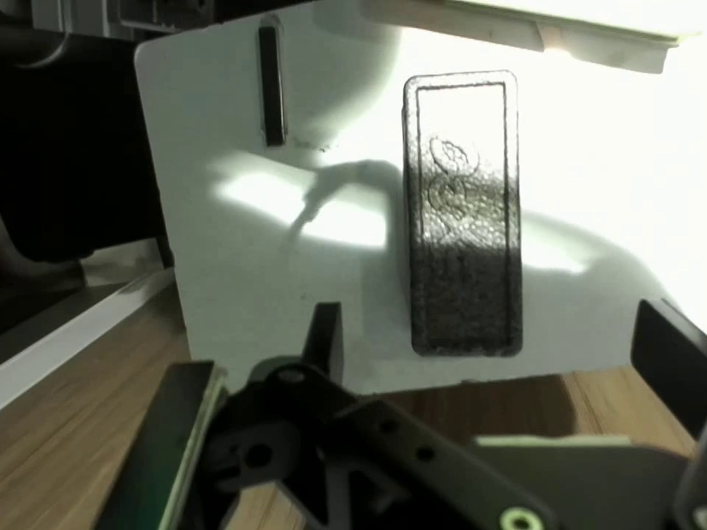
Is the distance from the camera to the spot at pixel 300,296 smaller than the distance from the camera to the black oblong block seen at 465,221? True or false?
false
